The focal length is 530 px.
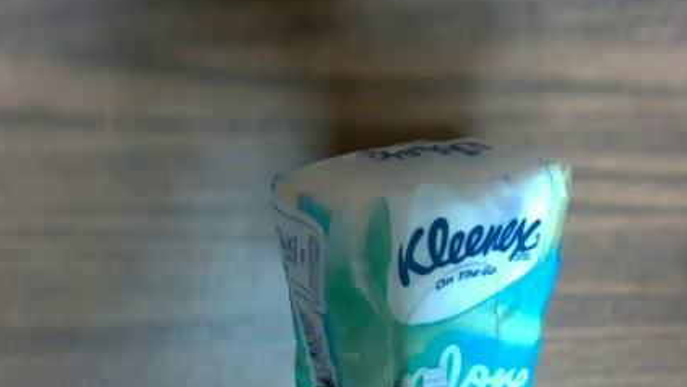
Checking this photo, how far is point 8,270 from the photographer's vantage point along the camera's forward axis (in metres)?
0.136

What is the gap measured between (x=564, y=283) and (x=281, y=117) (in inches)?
3.65

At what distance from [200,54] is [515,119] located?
0.241ft

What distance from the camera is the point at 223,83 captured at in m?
0.119

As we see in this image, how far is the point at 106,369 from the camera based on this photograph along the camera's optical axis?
15.2 centimetres

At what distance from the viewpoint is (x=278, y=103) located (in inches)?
4.78

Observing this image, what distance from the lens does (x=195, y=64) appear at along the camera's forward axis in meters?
0.117

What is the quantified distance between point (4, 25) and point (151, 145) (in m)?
0.036

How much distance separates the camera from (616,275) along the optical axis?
0.149 metres

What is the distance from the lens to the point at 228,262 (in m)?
0.139

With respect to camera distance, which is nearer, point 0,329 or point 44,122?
point 44,122

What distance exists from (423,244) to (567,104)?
7.0 centimetres

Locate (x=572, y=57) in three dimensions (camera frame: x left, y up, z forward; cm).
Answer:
(-5.2, 3.1, 12.1)

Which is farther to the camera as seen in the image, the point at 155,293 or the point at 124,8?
the point at 155,293

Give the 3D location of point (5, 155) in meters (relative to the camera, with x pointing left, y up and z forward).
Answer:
(0.077, 0.009, 0.123)

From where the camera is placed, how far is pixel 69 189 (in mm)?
127

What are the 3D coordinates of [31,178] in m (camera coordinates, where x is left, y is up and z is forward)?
(0.073, 0.003, 0.126)

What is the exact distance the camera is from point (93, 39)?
113 millimetres

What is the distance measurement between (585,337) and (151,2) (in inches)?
5.86

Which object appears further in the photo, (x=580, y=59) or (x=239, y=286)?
(x=239, y=286)

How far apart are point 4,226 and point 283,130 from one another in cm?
7.3
